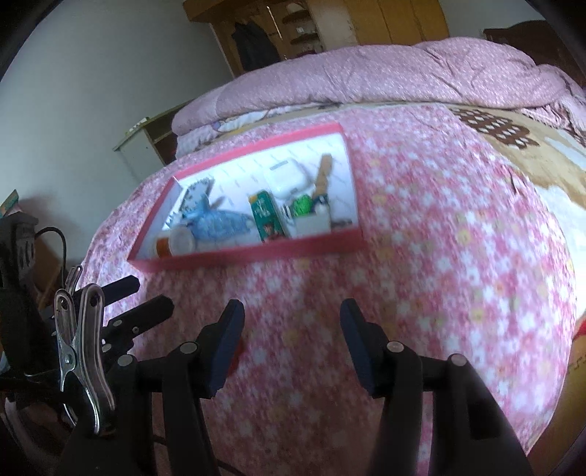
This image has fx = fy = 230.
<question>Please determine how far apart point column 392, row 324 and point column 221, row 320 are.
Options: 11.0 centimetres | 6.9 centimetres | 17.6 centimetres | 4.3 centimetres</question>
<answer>11.0 centimetres</answer>
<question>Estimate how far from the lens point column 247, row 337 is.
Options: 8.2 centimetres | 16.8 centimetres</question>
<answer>16.8 centimetres</answer>
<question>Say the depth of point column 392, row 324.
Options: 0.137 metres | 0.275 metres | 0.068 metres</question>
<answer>0.137 metres</answer>
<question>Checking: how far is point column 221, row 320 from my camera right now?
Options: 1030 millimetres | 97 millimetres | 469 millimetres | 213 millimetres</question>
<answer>97 millimetres</answer>
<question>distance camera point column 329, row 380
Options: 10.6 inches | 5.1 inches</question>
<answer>5.1 inches</answer>
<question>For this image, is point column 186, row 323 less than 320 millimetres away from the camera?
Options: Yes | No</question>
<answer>Yes</answer>
